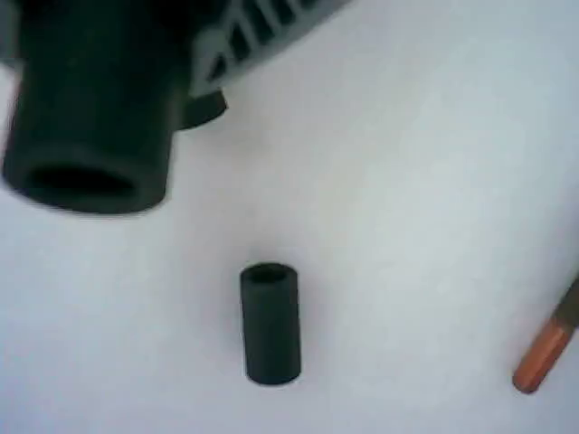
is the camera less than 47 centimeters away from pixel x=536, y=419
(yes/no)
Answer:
yes
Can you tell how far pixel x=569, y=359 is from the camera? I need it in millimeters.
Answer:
approx. 221 millimeters
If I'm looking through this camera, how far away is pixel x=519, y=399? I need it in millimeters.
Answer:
approx. 220 millimeters
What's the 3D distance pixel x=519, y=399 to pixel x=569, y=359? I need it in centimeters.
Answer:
approx. 3.5 centimeters
